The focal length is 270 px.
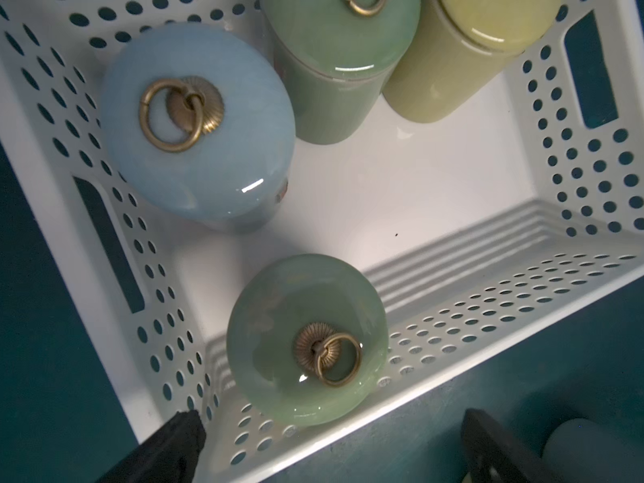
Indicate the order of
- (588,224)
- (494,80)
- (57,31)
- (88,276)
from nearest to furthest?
(88,276), (57,31), (588,224), (494,80)

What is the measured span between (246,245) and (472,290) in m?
0.19

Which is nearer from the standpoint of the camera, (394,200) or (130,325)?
(130,325)

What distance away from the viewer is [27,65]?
0.13 metres

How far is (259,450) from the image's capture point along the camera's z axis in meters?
0.14

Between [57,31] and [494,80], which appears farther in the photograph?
[494,80]

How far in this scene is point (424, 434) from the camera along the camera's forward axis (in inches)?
8.81

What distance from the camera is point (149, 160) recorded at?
11.6cm

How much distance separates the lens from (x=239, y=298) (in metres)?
0.14

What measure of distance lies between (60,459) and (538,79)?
0.44m

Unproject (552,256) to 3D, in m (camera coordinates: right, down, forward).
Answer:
(0.200, 0.012, 0.225)

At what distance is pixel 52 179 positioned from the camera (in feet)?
0.39

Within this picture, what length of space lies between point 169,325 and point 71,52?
6.20 inches

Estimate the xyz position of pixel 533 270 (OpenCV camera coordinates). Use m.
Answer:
(0.175, 0.023, 0.215)

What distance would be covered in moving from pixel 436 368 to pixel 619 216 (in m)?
0.18

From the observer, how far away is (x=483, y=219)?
0.24 metres

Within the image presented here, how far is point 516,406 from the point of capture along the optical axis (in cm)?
23.8

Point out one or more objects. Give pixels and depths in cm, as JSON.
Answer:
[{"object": "green tea canister", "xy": [307, 341], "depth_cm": 11.8}]
